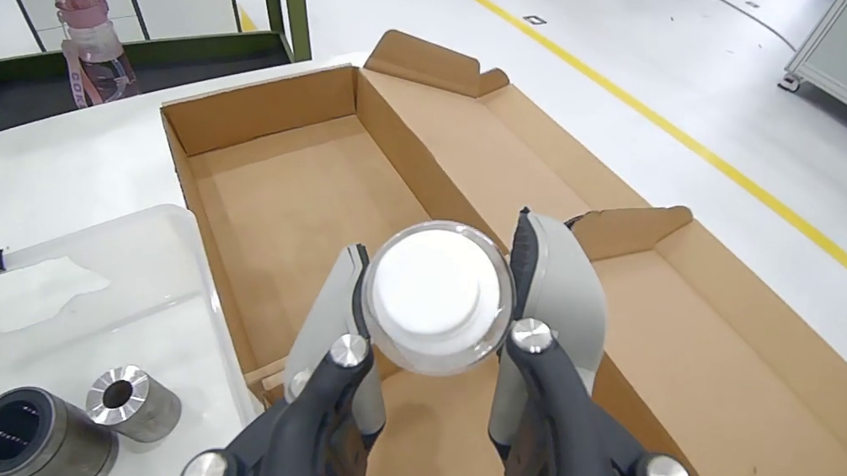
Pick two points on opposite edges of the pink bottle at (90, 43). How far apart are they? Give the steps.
Physical size ≈ 9.1 cm
Edge pixels: (62, 51), (117, 37)
Size in the image = √((117 − 62)² + (51 − 37)²) = 57 px
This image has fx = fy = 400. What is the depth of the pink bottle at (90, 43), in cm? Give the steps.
Depth = focal length × physical size / size in the image = 400 × 9.1 / 57 = 63.9 cm
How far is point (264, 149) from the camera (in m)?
0.461
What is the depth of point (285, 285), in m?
0.361
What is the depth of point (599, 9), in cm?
257.4
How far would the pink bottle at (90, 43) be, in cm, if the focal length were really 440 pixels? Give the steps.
Depth = focal length × physical size / size in the image = 440 × 9.1 / 57 = 70.2 cm
